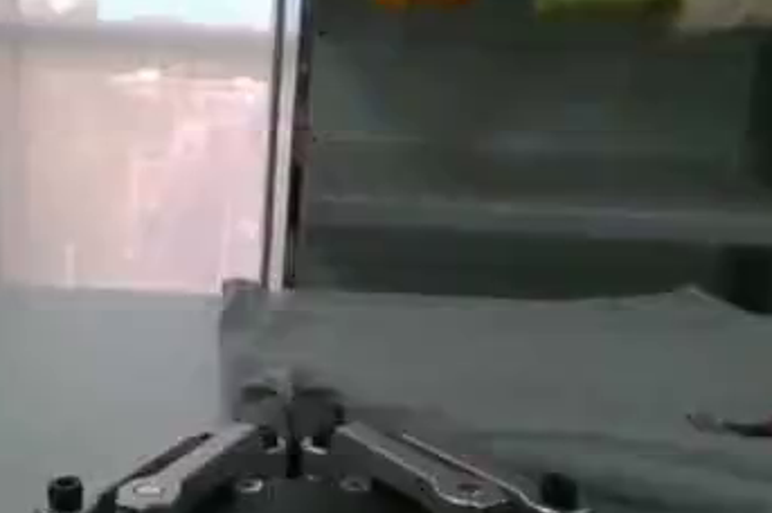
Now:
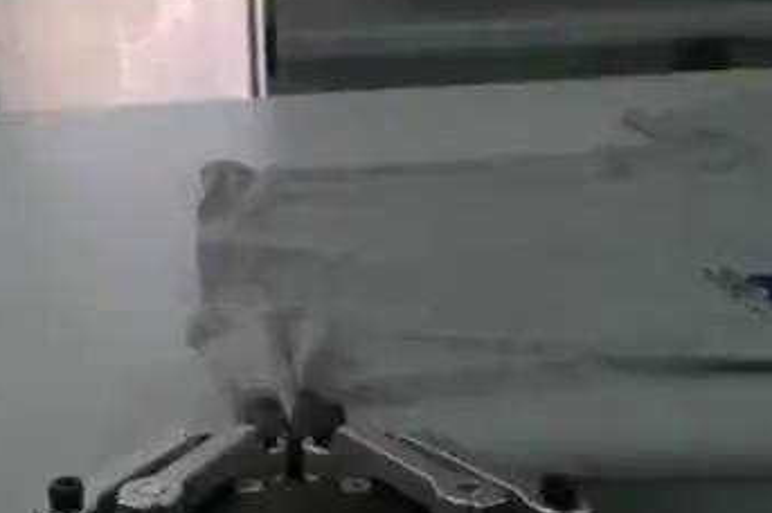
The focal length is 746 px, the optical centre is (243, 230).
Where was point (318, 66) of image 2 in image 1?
[344, 234]
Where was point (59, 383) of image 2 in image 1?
out of view
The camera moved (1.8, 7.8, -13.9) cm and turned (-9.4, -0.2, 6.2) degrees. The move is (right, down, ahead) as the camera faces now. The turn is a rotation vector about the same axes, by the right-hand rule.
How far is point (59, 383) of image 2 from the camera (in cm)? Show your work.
Same point in image 1: out of view, so can't triangulate
Estimated depth ≈ 32.1 cm
